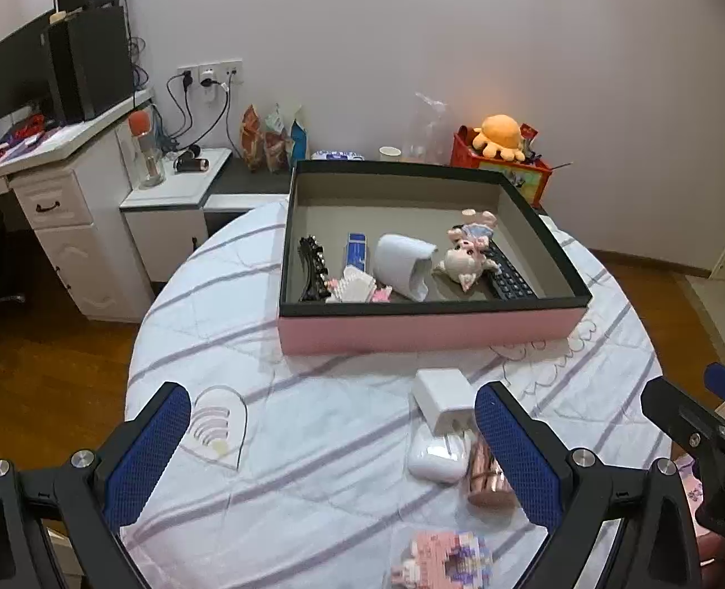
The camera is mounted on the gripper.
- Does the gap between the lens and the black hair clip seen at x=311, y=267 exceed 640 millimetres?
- Nope.
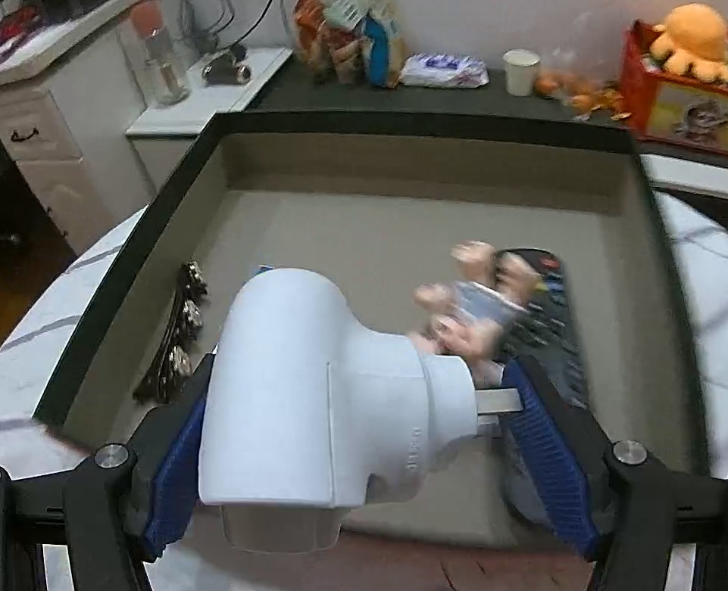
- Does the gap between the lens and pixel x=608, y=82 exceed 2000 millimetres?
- Nope.
